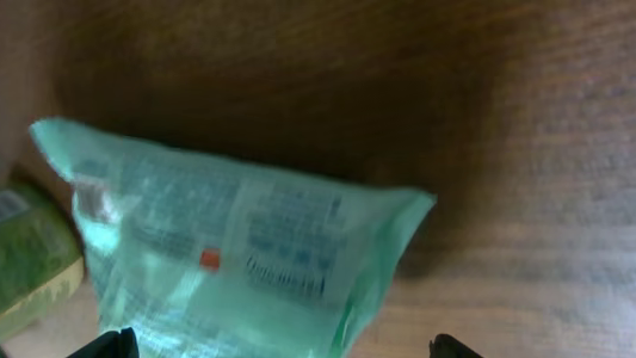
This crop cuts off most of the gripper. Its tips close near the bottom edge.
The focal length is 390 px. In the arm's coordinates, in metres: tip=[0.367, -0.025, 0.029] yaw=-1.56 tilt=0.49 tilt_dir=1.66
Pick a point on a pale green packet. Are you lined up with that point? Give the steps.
Pale green packet: at (245, 252)
Spot straight below the gripper: (271, 355)
Gap right in the image ≈ -0.012 m
Gap up in the image ≈ 0.022 m
Image right, in the arm's axes = (cos(yaw), sin(yaw)) = (cos(-1.56), sin(-1.56)) = (0.011, -1.000)
Image up, in the arm's axes = (-sin(yaw), cos(yaw)) = (1.000, 0.011)
Move = gap right × image right + gap up × image up = -0.012 × (0.011, -1.000) + 0.022 × (1.000, 0.011) = (0.022, 0.012) m
Goal = tip + move = (0.367, -0.025) + (0.022, 0.012) = (0.389, -0.013) m
Distance to move = √(0.022² + 0.012²) = 0.025 m
Lined up (within 0.02 m)? 0.025 ≥ 0.02, so no
